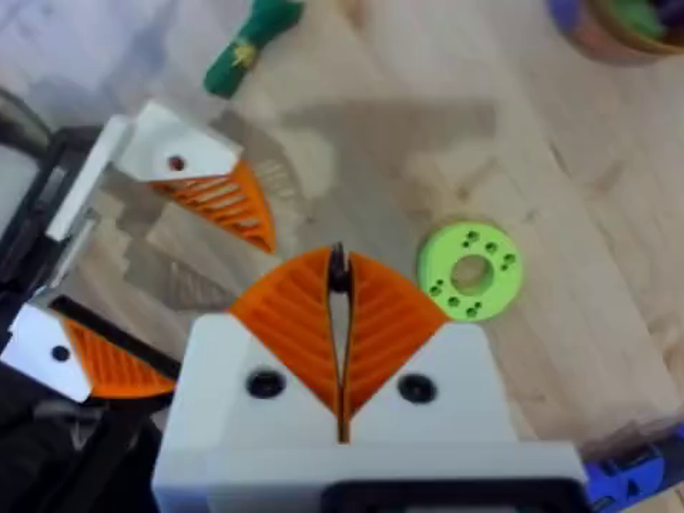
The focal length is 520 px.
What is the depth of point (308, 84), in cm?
43.0
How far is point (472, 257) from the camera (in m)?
0.465
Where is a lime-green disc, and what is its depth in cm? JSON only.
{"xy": [465, 240], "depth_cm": 44.1}
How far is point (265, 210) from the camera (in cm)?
29.1
